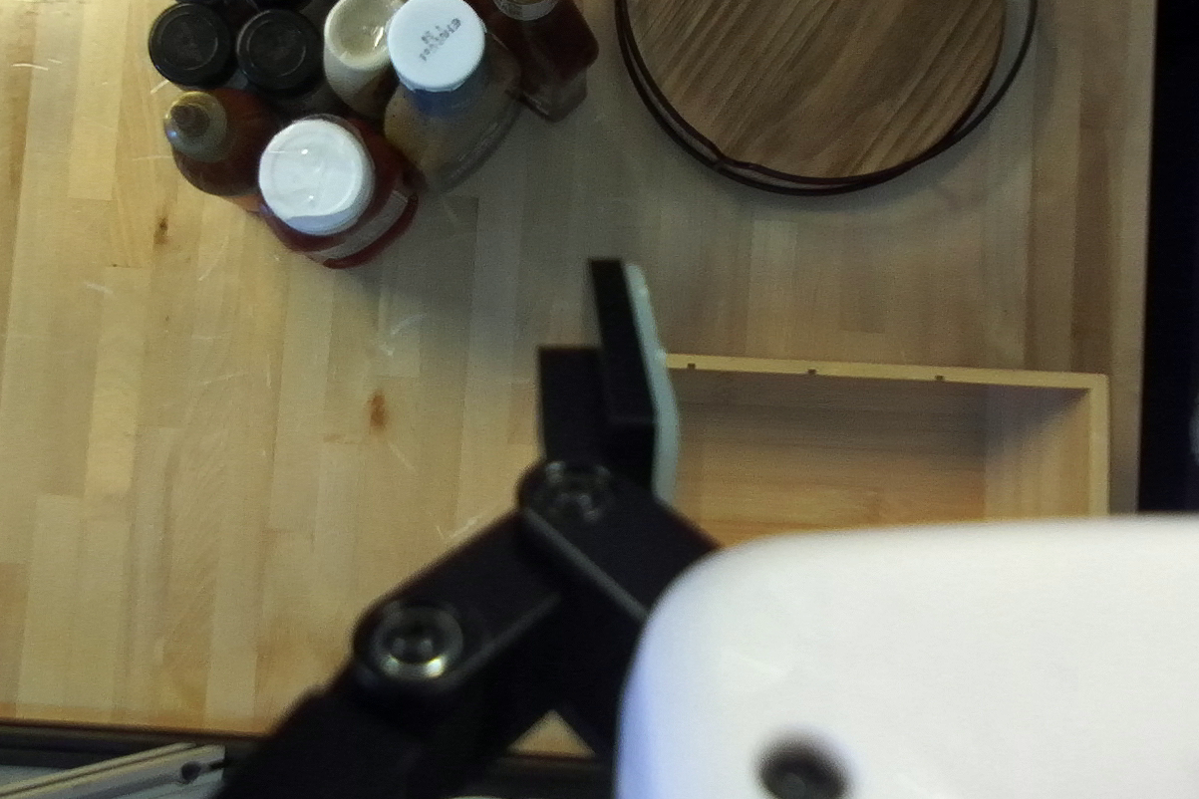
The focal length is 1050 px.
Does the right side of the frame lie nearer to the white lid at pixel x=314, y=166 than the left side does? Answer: no
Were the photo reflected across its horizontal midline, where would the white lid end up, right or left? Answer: left
